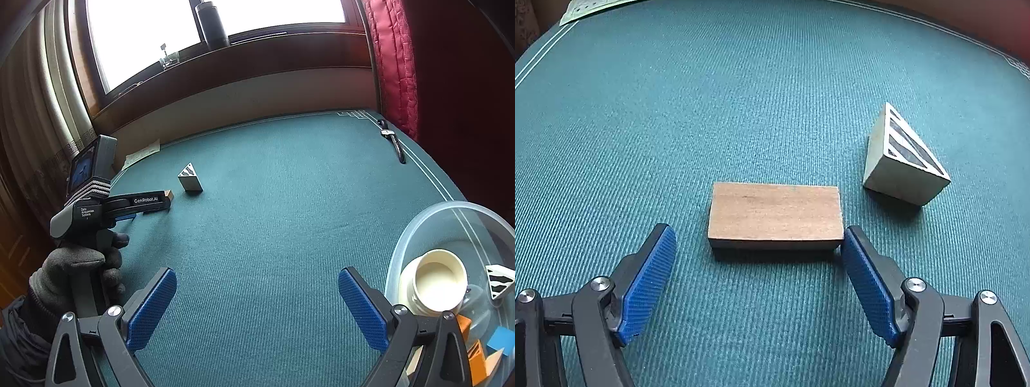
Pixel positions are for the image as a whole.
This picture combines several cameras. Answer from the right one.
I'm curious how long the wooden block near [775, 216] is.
5.9 cm.
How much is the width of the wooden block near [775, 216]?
3.0 cm.
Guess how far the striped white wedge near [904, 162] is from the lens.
11.8 cm.
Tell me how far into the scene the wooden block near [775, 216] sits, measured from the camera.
11.7 cm.
